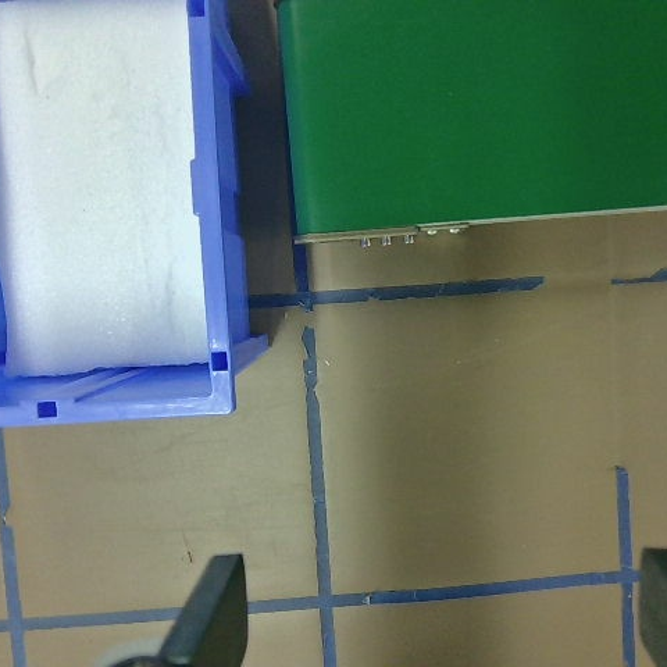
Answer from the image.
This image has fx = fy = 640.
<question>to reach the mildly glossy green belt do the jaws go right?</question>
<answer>yes</answer>
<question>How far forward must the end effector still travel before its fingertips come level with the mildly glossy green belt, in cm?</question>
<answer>Still 27.5 cm.</answer>
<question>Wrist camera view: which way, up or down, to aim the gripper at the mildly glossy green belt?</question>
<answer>The gripper should go up.</answer>
